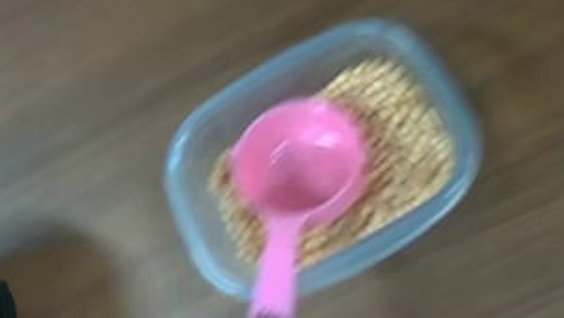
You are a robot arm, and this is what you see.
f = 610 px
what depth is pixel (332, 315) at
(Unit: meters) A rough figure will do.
It's roughly 0.37 m from the lens.

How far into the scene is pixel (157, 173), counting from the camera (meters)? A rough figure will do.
Around 0.42 m.

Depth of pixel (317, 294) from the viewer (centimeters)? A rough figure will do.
It's about 38 cm away.

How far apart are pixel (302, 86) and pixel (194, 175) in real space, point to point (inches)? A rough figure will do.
Best guess: 3 in.

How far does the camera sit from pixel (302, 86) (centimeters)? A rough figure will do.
The camera is 35 cm from pixel (302, 86).

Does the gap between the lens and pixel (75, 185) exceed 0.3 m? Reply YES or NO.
YES

